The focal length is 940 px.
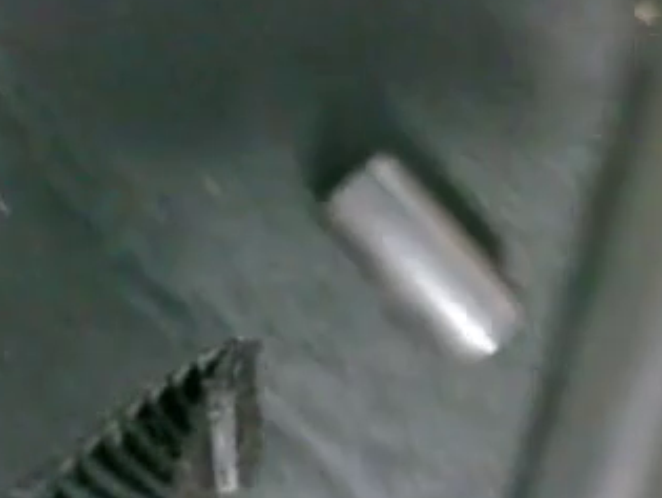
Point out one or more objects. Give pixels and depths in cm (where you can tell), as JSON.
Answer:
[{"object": "short silver sleeve", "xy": [412, 259], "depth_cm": 17.4}, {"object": "dark cable", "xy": [614, 259]}]

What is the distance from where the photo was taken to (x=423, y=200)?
0.574ft

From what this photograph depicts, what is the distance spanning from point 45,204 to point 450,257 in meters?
0.074

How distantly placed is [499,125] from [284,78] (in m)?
0.041

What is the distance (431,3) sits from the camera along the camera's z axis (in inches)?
6.88

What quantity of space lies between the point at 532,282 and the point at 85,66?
0.091 metres

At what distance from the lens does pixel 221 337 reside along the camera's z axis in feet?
0.566

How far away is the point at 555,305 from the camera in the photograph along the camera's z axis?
0.177 m

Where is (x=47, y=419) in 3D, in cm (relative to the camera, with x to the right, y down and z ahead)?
(-5.1, 3.1, 17.0)

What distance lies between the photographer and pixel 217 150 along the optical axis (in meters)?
0.172

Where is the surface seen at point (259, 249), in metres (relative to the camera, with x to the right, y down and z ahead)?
(-0.013, 0.000, 0.173)

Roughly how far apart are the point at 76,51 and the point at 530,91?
0.083 m

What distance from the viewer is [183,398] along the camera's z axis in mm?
115

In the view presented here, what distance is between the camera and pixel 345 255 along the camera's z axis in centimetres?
17.4

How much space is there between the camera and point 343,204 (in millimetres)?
174
